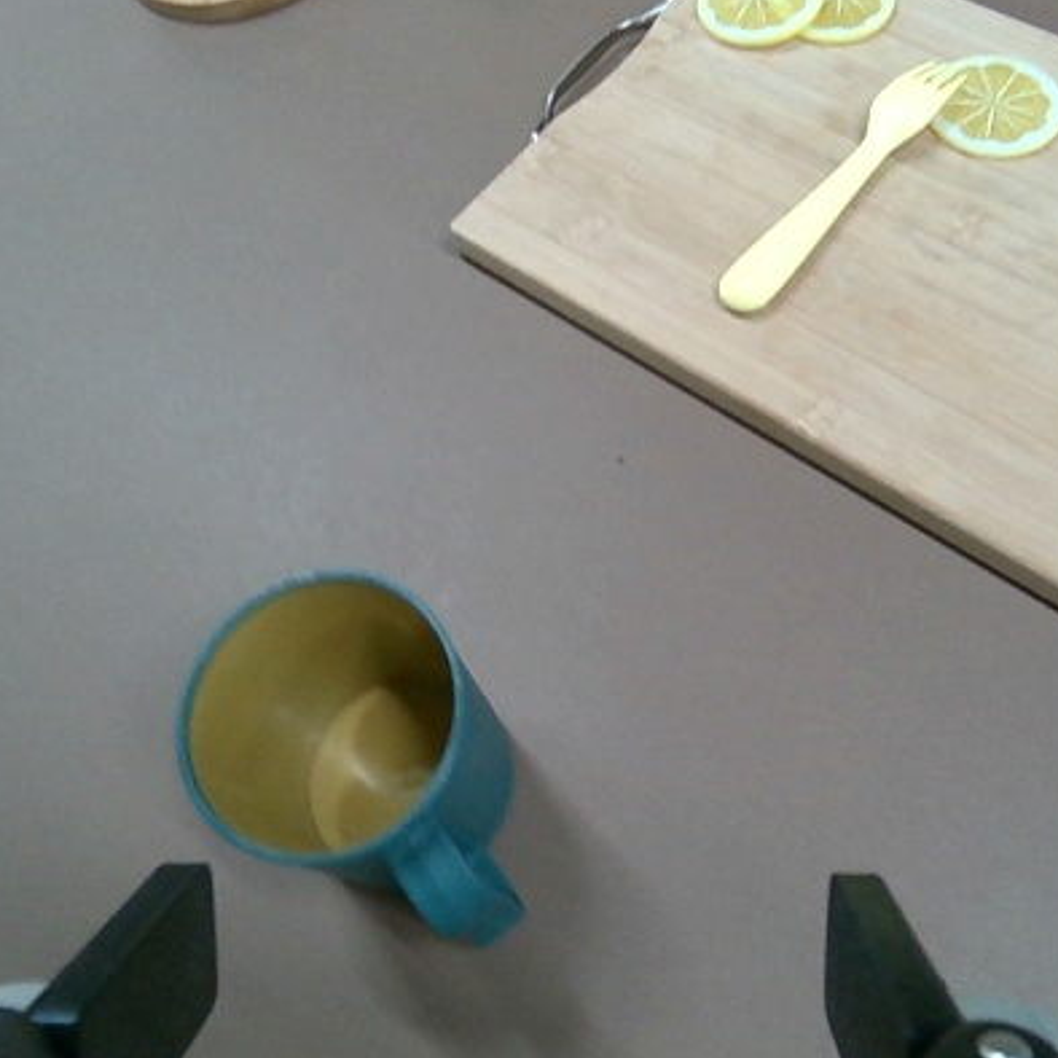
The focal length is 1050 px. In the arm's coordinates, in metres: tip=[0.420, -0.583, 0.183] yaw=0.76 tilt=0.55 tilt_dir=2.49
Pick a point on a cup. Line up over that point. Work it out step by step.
Cup: at (345, 745)
Spot straight below the gripper: (621, 981)
Gap right in the picture ≈ -0.098 m
Gap up in the picture ≈ 0.082 m
Picture right, in the arm's axes = (cos(yaw), sin(yaw)) = (cos(0.76), sin(0.76)) = (0.725, 0.689)
Picture up, in the arm's axes = (-sin(yaw), cos(yaw)) = (-0.689, 0.725)
Move = gap right × picture right + gap up × picture up = -0.098 × (0.725, 0.689) + 0.082 × (-0.689, 0.725) = (-0.128, -0.008) m
New position = tip + move = (0.420, -0.583) + (-0.128, -0.008) = (0.292, -0.591) m
Length of the move = √((-0.128)² + (-0.008)²) = 0.128 m
Already lined up (within 0.02 m)? 0.128 ≥ 0.02, so no
